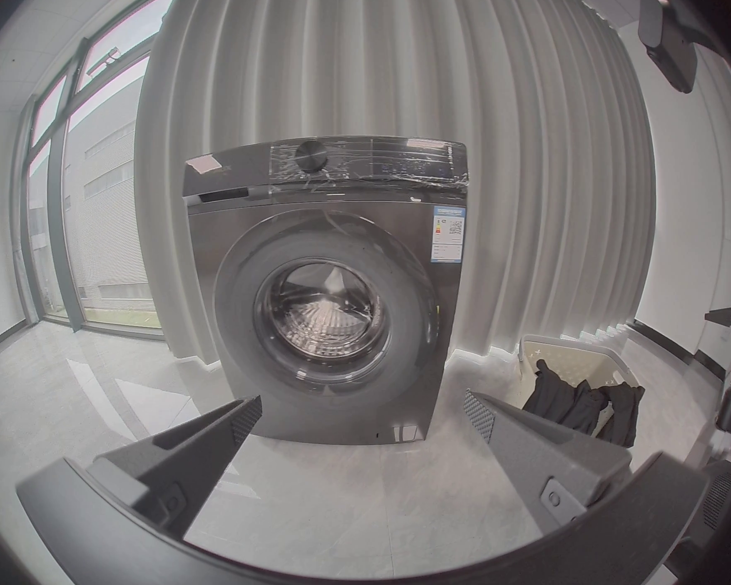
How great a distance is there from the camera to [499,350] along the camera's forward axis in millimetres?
1068

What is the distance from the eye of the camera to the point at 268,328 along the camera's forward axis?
48.8cm

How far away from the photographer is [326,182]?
355mm

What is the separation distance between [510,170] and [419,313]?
82.2cm

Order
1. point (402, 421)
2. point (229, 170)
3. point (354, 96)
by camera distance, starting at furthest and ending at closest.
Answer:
1. point (354, 96)
2. point (402, 421)
3. point (229, 170)

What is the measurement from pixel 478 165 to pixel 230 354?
1086mm

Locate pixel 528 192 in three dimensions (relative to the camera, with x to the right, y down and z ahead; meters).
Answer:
(0.760, -0.455, 0.803)

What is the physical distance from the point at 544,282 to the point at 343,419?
1164 mm

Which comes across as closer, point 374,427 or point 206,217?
point 206,217

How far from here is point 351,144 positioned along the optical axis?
13.42 inches

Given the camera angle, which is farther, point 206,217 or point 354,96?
point 354,96

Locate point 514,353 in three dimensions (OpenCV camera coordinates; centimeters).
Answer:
(82.6, 33.8, 104.1)

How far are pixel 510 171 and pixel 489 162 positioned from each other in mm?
99

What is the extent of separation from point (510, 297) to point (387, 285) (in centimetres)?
89.0

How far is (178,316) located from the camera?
88.0 cm

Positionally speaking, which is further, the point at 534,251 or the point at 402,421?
the point at 534,251

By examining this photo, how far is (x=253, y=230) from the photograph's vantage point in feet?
1.16

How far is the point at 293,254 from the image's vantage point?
38.3 cm

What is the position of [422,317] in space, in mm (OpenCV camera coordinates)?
(113, 50, 421)

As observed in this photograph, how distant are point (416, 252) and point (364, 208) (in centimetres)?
12.9

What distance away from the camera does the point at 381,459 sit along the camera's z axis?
57.6 centimetres

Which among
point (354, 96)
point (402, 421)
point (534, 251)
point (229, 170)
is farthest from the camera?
point (534, 251)

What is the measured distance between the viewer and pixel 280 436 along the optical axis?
23.59 inches
